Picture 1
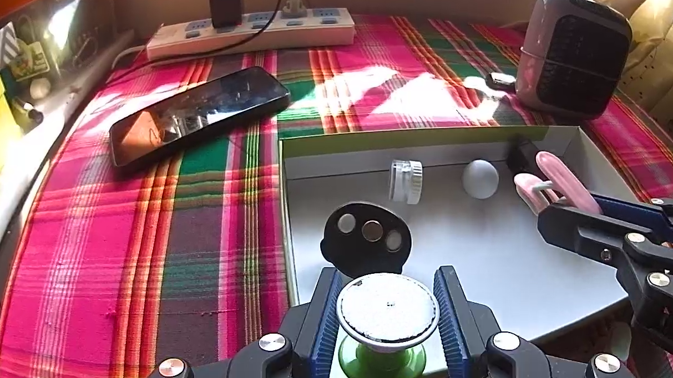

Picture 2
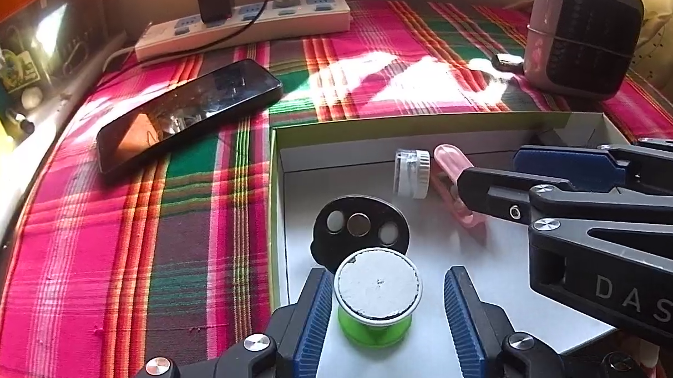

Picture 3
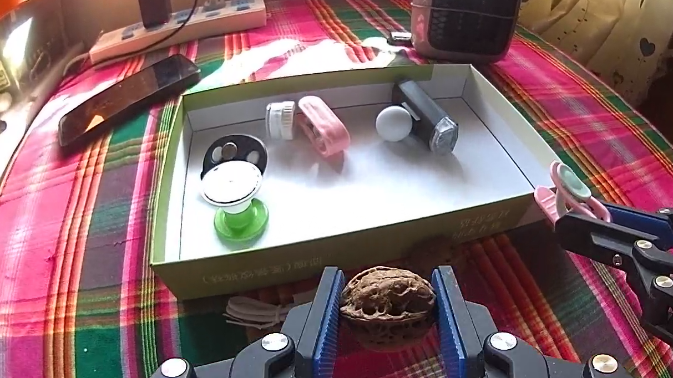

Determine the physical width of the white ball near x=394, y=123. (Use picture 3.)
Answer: 1.1 inches
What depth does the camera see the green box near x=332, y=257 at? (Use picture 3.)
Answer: 6.2 inches
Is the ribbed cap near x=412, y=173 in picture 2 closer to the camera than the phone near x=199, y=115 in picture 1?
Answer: yes
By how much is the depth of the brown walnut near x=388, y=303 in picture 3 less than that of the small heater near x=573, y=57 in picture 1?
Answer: 7.0 inches
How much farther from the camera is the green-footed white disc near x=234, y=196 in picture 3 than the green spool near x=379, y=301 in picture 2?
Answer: 1.4 inches
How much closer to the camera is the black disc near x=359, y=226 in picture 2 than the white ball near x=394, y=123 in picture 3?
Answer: 3.4 inches
